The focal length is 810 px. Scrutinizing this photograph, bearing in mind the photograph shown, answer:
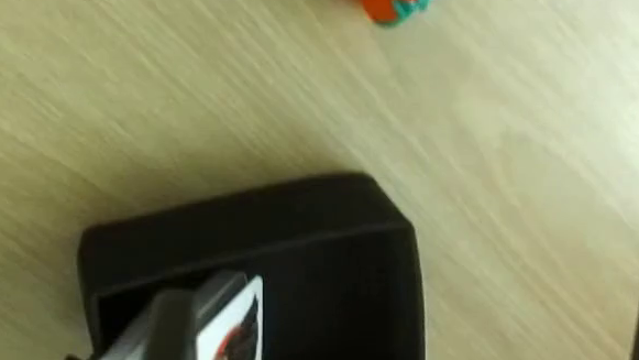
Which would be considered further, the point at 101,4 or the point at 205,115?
the point at 205,115

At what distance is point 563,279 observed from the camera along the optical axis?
537 millimetres

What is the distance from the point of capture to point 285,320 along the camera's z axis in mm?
479

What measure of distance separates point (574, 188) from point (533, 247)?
0.04m

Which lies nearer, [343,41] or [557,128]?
[343,41]

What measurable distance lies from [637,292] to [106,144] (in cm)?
37.1

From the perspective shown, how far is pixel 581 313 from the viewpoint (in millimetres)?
553

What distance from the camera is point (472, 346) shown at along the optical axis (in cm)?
53.8

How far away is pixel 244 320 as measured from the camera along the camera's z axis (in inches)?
17.04

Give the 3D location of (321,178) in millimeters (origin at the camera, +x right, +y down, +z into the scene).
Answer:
(1, 0, 448)

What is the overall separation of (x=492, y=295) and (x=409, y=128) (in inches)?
5.39

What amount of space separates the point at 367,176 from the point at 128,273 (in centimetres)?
14.9

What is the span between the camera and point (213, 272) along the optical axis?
1.414 feet

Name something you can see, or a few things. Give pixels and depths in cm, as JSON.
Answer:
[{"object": "red-circled cover", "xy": [232, 358], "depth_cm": 42.6}]

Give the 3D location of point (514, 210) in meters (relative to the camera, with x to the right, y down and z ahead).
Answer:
(0.119, 0.019, 0.503)

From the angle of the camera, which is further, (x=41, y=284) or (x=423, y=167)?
(x=423, y=167)

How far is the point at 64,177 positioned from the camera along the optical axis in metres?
0.41

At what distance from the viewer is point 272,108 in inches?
16.94
